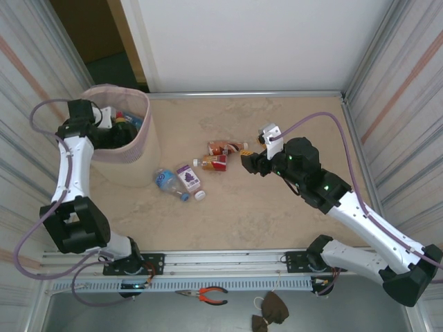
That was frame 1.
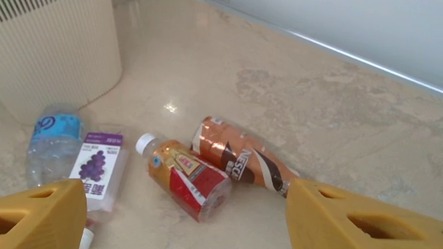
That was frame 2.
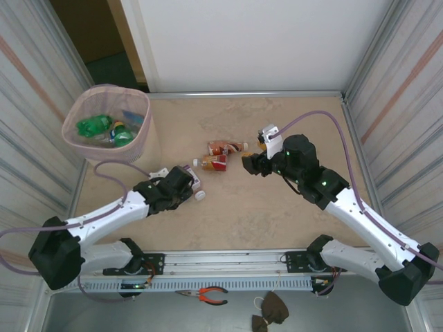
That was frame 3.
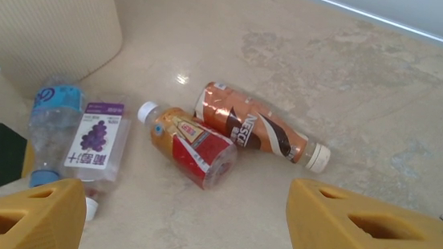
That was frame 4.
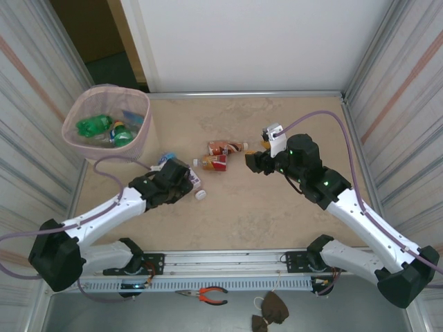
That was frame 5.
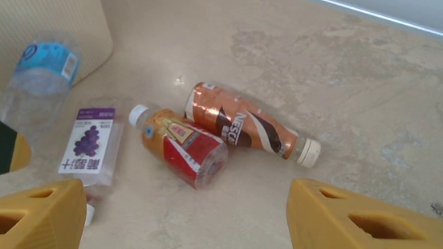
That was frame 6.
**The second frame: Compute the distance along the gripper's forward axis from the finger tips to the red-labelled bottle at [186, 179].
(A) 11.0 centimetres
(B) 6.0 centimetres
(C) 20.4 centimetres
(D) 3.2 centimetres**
C

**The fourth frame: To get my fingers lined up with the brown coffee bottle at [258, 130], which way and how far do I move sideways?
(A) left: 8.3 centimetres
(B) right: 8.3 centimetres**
B

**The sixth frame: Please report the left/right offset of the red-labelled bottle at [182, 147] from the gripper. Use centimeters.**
Left: 0.5 centimetres

